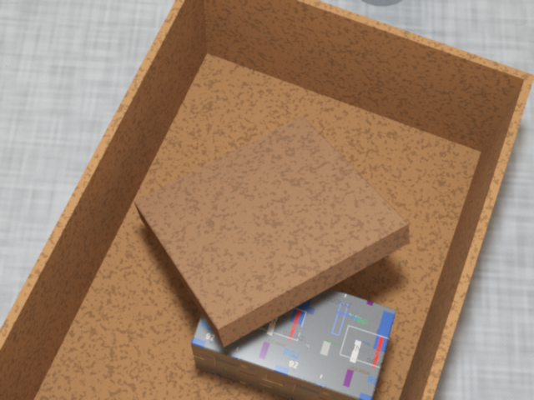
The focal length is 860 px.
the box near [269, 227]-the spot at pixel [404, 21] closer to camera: the box near [269, 227]
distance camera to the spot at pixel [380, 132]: 720 millimetres
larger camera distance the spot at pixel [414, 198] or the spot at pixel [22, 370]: the spot at pixel [414, 198]
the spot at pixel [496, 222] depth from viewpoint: 695 millimetres
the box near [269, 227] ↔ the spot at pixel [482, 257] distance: 204 millimetres
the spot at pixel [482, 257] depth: 683 millimetres
